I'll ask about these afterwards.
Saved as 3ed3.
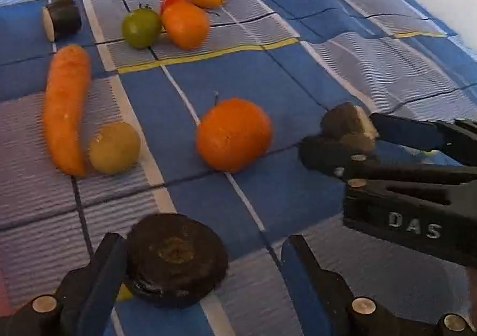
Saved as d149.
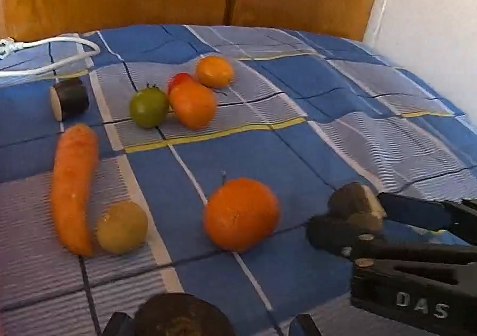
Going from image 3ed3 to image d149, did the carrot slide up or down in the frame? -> down
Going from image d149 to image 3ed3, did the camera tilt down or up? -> down
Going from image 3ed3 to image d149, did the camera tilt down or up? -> up
